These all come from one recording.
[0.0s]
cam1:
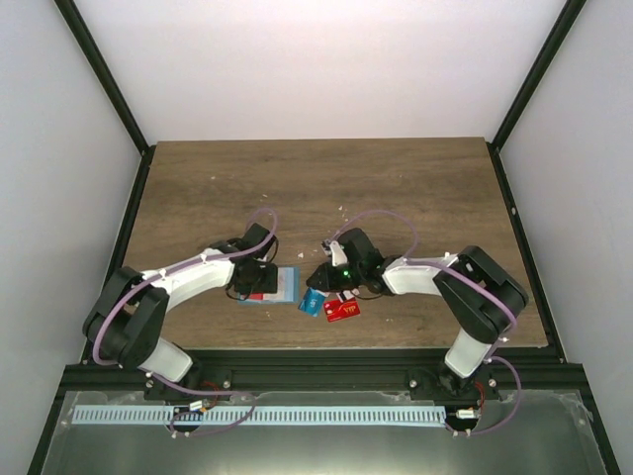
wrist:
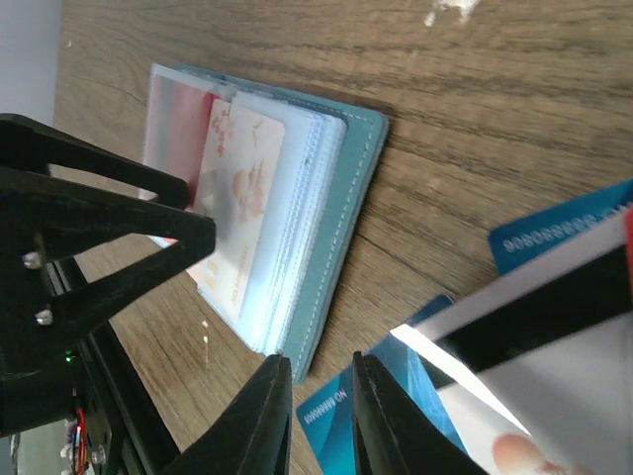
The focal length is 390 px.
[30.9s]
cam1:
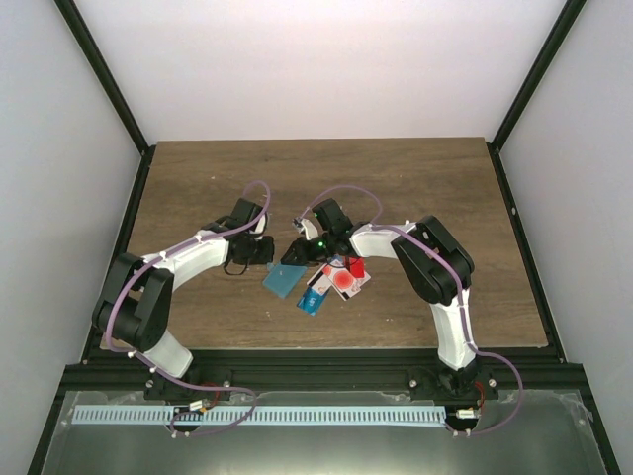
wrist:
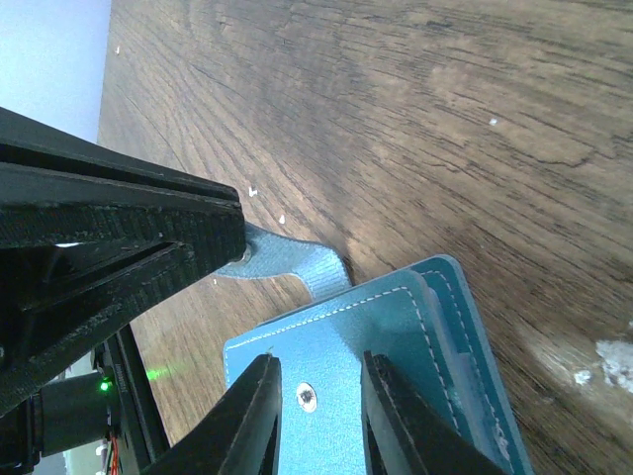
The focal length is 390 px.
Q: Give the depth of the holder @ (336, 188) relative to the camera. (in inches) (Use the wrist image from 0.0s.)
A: 5.1 inches.
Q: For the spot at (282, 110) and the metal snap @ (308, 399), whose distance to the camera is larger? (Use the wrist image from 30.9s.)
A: The spot at (282, 110).
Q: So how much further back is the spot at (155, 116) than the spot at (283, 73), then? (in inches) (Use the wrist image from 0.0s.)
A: 1.9 inches.
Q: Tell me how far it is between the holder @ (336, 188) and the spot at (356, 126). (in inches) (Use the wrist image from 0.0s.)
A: 0.8 inches.
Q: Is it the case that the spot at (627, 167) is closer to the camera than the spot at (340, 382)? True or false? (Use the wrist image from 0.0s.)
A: True.
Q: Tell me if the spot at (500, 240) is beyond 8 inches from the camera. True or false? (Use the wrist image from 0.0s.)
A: False.
